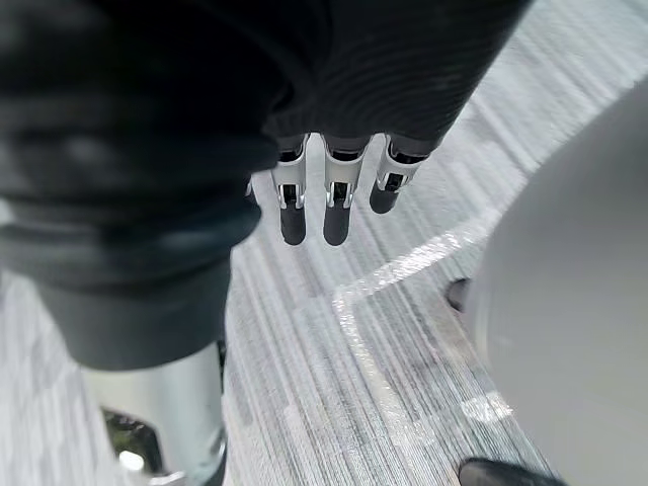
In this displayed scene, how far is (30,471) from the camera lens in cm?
89.8

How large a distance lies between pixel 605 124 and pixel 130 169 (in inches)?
7.09

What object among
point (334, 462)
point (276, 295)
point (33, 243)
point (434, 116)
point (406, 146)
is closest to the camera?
point (33, 243)

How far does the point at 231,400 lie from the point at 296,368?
0.173 meters

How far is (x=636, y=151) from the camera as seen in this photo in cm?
11.5

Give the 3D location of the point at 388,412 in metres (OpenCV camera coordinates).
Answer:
(0.127, 0.273, 0.533)

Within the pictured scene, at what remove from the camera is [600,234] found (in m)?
0.124

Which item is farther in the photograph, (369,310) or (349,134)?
(369,310)

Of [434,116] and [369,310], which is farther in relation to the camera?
[369,310]

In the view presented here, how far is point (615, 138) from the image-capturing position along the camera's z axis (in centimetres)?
12.3

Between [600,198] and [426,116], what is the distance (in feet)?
0.340

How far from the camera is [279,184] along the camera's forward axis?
0.451 ft

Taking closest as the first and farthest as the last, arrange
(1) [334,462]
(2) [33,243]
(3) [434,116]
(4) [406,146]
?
(2) [33,243] → (3) [434,116] → (4) [406,146] → (1) [334,462]

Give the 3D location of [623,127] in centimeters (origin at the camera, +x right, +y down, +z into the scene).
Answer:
(12.4, -5.1, 12.2)

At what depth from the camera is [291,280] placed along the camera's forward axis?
664mm

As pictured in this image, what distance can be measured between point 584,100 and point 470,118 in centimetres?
17.4

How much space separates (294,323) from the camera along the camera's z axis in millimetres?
641

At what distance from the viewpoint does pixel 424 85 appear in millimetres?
64

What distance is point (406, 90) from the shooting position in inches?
2.57

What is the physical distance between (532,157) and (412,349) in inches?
15.20

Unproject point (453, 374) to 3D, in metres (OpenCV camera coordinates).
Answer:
(0.226, 0.196, 0.505)

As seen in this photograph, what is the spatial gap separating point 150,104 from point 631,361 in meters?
0.171

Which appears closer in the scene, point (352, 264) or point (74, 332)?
point (74, 332)
